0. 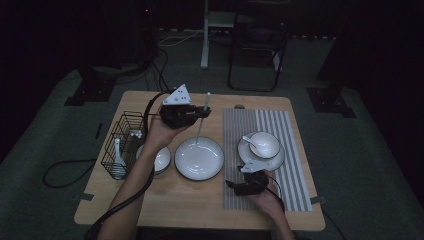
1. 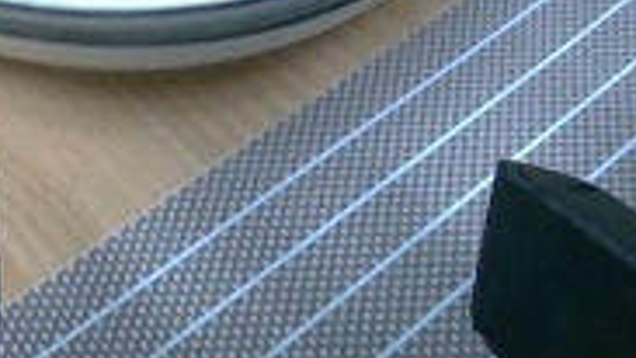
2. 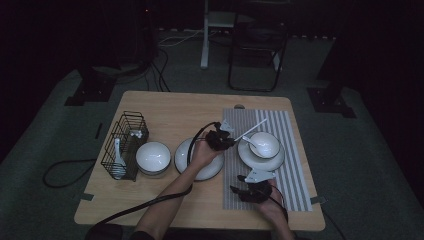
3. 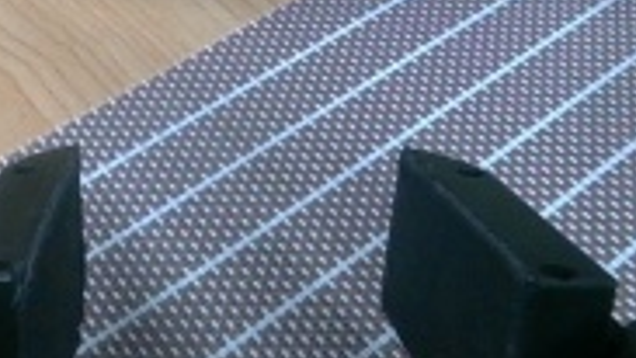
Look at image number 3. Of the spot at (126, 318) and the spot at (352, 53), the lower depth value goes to the spot at (126, 318).
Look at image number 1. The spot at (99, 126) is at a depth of 16 cm.
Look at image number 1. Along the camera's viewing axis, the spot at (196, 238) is 15 cm out.
